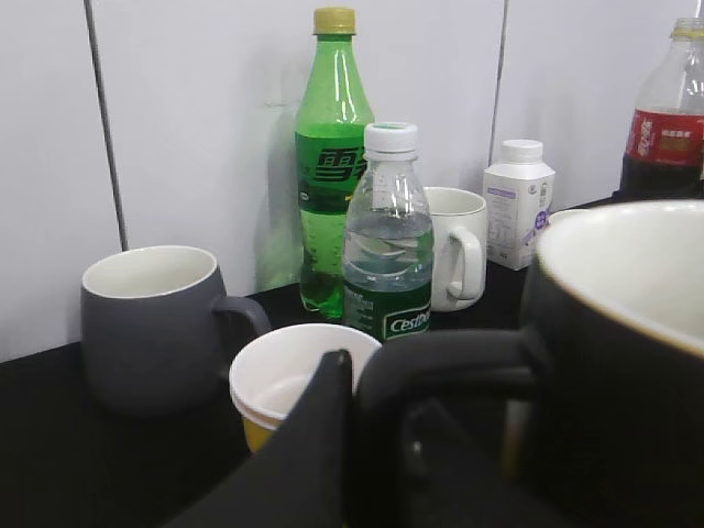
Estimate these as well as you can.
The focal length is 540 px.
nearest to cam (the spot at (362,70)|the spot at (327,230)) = spot at (327,230)
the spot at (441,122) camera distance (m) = 0.555
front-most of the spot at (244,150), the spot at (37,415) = spot at (37,415)
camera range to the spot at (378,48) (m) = 0.486
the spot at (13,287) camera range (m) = 0.369
